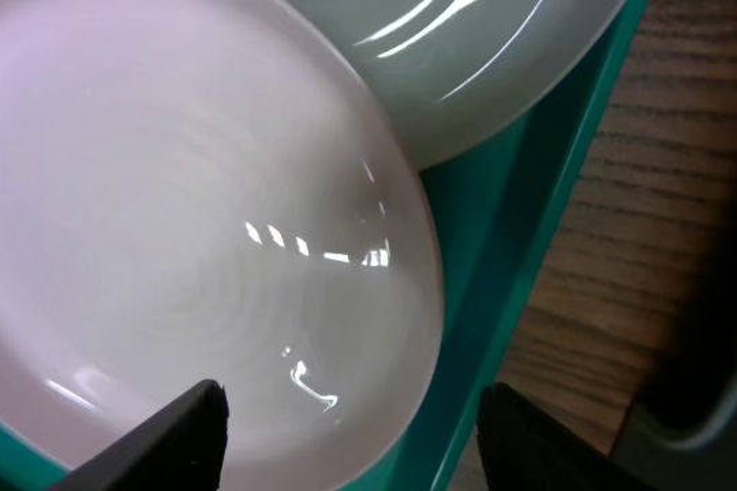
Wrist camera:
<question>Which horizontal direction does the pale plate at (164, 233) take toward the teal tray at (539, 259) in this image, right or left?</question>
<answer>Right</answer>
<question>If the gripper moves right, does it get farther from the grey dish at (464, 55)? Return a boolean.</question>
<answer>False</answer>
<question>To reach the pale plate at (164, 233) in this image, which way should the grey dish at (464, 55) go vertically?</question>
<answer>Down</answer>
